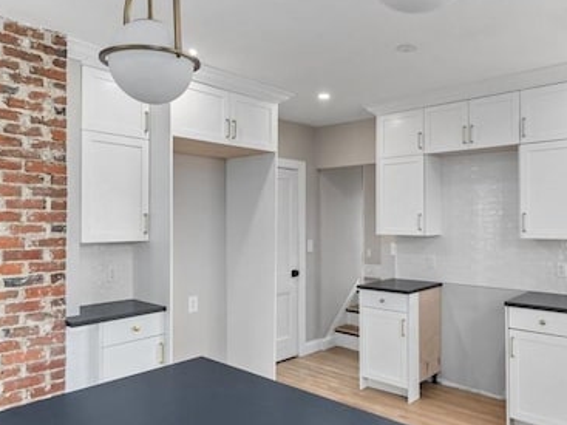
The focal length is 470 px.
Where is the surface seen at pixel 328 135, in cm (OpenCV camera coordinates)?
(52, -87, 535)

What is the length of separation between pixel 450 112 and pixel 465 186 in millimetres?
675

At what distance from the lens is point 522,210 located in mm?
3395

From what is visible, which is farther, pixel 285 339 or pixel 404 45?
pixel 285 339

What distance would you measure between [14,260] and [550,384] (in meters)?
3.34

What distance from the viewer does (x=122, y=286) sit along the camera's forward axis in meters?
3.43

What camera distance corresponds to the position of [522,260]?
368 centimetres

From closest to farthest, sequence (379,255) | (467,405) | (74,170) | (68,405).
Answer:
1. (68,405)
2. (74,170)
3. (467,405)
4. (379,255)

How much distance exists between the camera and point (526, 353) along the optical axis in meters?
3.12

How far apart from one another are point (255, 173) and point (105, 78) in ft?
4.47

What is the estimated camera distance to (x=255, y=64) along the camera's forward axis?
332 centimetres

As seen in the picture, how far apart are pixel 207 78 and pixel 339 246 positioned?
2.79 metres

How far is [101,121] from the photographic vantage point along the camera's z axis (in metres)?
3.10

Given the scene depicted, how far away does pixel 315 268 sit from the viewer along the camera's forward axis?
5384 mm

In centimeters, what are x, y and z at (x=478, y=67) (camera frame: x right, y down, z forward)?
(137, -102, 324)

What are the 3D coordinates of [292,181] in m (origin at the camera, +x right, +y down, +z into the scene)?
(0.12, -0.34, 5.20)

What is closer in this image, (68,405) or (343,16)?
(68,405)

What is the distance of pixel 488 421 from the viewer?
339cm

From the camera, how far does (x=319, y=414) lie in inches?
49.8

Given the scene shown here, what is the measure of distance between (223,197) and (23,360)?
6.76 feet

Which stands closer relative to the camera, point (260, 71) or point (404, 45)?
point (404, 45)

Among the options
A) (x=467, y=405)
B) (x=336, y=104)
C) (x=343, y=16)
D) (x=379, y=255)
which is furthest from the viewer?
(x=379, y=255)

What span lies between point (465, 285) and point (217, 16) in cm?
295
